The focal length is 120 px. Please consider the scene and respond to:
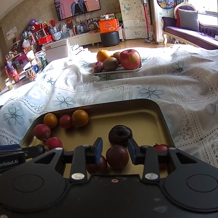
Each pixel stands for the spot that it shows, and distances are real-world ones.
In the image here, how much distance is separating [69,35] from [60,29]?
441 mm

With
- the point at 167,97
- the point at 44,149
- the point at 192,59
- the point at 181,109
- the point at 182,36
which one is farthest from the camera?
the point at 182,36

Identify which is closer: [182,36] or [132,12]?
[182,36]

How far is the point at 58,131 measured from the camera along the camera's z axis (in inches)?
11.39

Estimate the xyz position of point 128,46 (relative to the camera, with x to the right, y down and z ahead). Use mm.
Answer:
(371, -1222, 2207)

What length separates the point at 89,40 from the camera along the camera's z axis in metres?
2.673

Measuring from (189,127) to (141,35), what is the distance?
9.608 feet

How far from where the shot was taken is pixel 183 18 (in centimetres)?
141.4

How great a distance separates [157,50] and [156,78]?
512mm

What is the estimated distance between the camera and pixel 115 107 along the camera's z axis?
285 millimetres

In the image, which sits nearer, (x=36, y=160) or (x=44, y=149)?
(x=36, y=160)

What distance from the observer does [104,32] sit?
2.217m

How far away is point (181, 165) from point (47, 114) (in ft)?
1.027

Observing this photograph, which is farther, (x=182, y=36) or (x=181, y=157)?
(x=182, y=36)

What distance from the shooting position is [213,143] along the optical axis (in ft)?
0.448

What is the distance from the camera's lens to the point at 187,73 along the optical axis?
355 mm

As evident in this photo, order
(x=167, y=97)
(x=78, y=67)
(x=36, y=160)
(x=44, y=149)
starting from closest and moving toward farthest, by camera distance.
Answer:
(x=36, y=160)
(x=44, y=149)
(x=167, y=97)
(x=78, y=67)

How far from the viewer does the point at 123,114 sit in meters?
0.286

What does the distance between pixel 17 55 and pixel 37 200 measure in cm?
467.1

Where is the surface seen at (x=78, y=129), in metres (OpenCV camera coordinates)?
(-0.072, 0.047, 0.283)

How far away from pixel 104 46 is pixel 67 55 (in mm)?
1721

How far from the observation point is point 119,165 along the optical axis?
17.6 cm

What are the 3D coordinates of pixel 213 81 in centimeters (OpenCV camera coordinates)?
(30.2, -8.1, 26.2)
